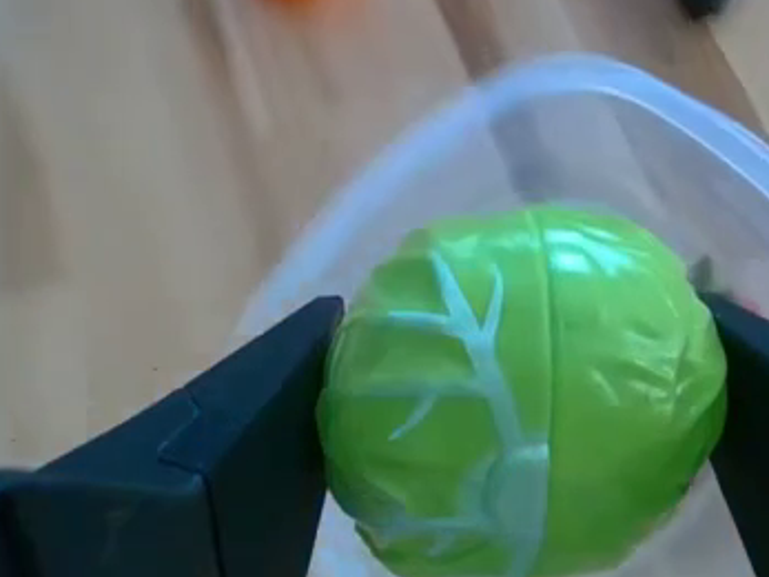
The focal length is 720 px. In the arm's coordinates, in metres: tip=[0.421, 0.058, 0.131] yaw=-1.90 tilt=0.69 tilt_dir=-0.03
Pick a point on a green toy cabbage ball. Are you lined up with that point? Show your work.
Green toy cabbage ball: at (521, 391)
Going straight down, the gripper lands at: (526, 327)
Gap right in the image ≈ 0.004 m
Gap up in the image ≈ -0.010 m
Image right, in the arm's axes = (cos(yaw), sin(yaw)) = (cos(-1.90), sin(-1.90)) = (-0.323, -0.946)
Image up, in the arm's axes = (-sin(yaw), cos(yaw)) = (0.946, -0.323)
Move = gap right * image right + gap up * image up = 0.004 * (-0.323, -0.946) + (-0.010) * (0.946, -0.323) = (-0.011, -0.001) m
New position = tip + move = (0.421, 0.058) + (-0.011, -0.001) = (0.410, 0.057) m
Distance to move = sqrt((-0.011)^2 + (-0.001)^2) = 0.011 m
Lined up (within 0.02 m)? 0.011 < 0.02, so yes
